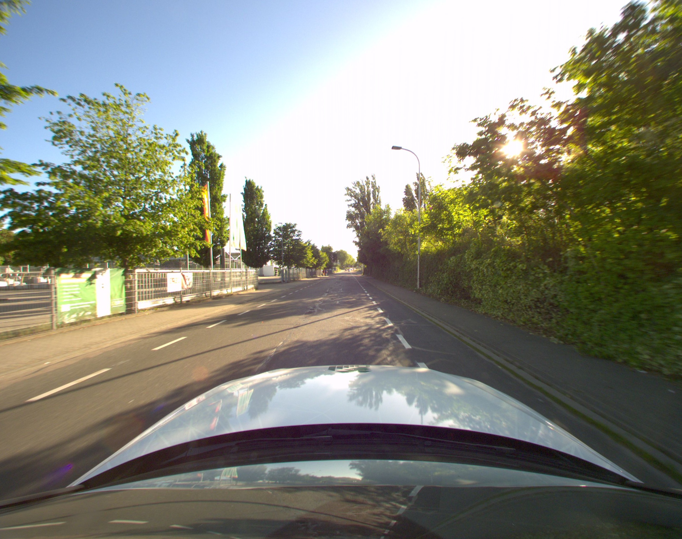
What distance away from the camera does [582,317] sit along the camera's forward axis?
4.65 meters

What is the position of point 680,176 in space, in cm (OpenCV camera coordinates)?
(436, -118, 332)

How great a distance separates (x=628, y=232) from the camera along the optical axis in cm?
405

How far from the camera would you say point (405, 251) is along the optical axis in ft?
71.3

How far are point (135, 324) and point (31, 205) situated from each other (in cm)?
382

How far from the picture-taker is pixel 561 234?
5460 mm

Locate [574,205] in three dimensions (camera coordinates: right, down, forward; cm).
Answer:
(414, -111, 462)

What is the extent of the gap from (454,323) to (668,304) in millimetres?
3764

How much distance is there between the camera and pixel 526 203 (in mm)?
5481

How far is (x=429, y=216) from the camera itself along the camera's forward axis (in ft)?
37.3

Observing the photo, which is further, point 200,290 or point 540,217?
point 200,290

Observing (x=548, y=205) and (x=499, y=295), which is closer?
(x=548, y=205)

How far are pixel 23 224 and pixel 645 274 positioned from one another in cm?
1352

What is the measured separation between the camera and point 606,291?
456 centimetres

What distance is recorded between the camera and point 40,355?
15.9ft

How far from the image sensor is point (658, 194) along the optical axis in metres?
3.56

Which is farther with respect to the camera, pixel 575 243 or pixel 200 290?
pixel 200 290

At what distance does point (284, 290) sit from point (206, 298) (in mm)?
7831

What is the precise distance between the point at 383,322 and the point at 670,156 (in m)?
5.74

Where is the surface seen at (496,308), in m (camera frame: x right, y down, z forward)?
(4.38, 1.16, 7.40)

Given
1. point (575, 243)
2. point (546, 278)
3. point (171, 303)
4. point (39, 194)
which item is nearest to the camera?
point (575, 243)

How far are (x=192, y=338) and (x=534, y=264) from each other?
829 cm

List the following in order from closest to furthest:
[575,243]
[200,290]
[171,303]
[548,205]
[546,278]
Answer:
[575,243], [548,205], [546,278], [171,303], [200,290]
